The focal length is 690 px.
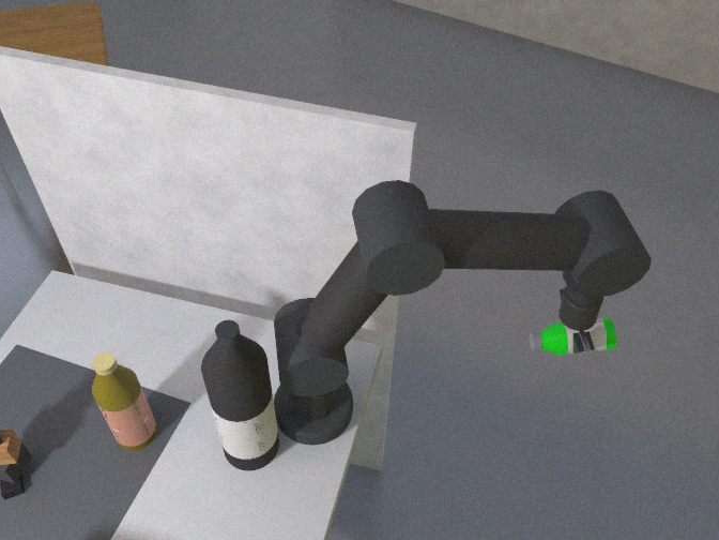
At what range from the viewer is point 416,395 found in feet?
6.183

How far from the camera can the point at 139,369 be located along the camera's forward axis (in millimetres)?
1194

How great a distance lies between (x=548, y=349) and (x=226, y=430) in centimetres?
51.3

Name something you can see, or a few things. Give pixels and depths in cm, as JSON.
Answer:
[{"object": "bottle", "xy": [564, 338], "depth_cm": 108.1}]

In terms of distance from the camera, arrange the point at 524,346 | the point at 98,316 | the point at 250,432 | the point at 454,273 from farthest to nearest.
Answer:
the point at 454,273 → the point at 524,346 → the point at 98,316 → the point at 250,432

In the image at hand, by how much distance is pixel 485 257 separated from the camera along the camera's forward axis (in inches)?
33.69

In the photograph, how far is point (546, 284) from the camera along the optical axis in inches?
84.83

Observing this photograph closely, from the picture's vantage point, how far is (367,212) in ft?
2.766

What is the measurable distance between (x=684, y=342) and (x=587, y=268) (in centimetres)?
134.6

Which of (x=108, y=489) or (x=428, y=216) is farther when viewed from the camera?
(x=108, y=489)

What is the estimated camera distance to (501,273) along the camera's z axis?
2180 mm

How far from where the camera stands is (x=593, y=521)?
1.664m

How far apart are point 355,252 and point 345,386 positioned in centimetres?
34.5

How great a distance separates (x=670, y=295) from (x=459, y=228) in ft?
5.096

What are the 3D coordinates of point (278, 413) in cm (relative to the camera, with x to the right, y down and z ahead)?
(-12.9, 22.8, 110.4)

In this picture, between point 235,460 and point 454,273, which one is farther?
point 454,273

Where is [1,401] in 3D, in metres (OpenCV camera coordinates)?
(-0.588, 0.215, 1.148)

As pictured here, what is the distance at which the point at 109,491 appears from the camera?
1051 millimetres
